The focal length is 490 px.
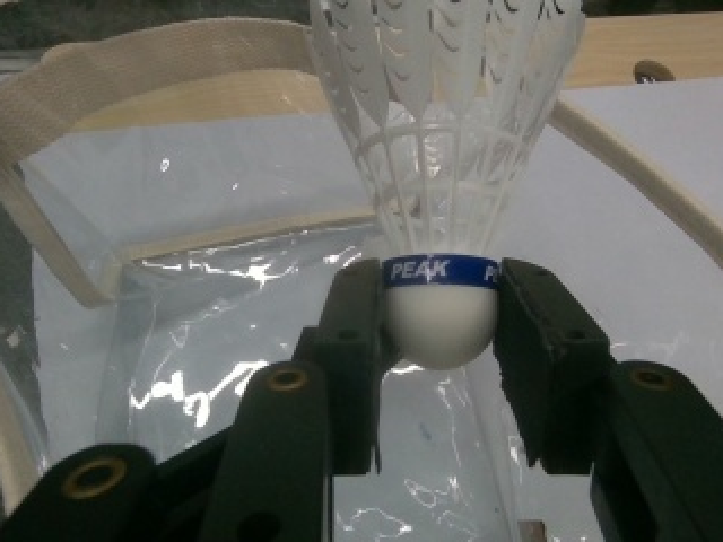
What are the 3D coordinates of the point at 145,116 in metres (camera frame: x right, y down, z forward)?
(-0.155, -0.111, 0.362)

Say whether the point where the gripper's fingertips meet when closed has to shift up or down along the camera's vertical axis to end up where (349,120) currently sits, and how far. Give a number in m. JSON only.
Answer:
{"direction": "up", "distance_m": 0.038}

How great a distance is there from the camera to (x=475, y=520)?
29.3cm

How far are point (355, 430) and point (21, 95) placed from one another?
7.31 inches

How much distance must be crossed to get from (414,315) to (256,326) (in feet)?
0.78

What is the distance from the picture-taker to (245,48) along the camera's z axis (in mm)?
216

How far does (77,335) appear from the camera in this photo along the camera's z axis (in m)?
0.30

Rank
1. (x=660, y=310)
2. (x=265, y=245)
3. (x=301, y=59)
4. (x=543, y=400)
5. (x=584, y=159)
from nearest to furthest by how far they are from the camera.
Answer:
(x=543, y=400) → (x=301, y=59) → (x=265, y=245) → (x=660, y=310) → (x=584, y=159)

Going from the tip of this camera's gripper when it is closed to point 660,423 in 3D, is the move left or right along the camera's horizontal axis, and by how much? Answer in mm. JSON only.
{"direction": "right", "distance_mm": 20}

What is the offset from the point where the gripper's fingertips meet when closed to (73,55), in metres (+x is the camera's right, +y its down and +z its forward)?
(-0.124, -0.088, 0.077)

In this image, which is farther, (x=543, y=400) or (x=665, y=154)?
(x=665, y=154)

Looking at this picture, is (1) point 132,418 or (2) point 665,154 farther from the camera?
(2) point 665,154

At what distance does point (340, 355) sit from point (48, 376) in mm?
287

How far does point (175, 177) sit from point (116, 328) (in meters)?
0.11

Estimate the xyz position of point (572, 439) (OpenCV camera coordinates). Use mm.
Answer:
(34, 27, 76)

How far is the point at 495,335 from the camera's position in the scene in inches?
3.94

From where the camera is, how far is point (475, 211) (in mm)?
95

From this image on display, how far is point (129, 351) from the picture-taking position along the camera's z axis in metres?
0.30

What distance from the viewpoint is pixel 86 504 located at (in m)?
0.05

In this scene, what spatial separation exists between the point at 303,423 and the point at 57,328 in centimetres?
29.8

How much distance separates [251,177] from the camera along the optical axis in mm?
354

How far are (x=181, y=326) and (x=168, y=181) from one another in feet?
0.34

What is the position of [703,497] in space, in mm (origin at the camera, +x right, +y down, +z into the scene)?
(35, 23, 47)

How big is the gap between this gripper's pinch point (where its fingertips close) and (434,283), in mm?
19

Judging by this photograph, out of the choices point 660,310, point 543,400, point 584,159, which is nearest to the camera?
point 543,400

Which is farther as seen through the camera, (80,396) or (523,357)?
(80,396)

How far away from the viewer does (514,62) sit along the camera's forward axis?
0.290 feet
